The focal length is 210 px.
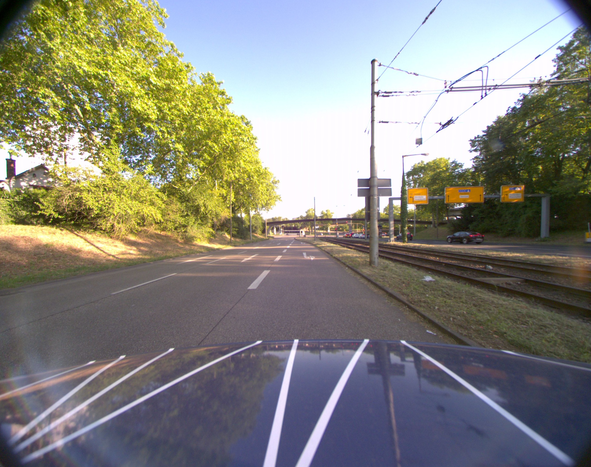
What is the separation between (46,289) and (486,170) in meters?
50.9

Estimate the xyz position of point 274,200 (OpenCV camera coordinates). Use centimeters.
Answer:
(-706, -1125, 6569)

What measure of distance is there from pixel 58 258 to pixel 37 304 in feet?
24.9

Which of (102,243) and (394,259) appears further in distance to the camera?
(102,243)

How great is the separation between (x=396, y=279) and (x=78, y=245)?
704 inches

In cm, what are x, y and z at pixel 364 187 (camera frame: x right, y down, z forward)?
(273, -195, 834)

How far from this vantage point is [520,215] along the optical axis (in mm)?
30479

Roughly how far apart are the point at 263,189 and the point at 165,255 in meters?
29.1

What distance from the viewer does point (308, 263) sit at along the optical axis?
11.3 metres

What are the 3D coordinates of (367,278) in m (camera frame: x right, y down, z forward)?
(2.32, 1.40, 6.78)

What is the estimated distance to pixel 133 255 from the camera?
14415 mm

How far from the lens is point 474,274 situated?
7.68 m

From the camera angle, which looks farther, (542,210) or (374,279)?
(542,210)

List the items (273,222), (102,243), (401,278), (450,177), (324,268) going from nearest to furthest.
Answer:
(401,278) < (324,268) < (102,243) < (450,177) < (273,222)

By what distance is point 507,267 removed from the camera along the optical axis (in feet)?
30.8

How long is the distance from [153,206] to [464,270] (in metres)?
20.4

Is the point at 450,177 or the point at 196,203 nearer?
the point at 196,203

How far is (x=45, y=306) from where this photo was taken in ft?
17.7

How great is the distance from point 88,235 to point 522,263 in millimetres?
26120

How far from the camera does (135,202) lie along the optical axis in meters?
15.8

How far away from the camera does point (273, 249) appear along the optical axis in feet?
72.1

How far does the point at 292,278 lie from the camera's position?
25.4 feet

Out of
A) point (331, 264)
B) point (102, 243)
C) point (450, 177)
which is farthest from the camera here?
point (450, 177)
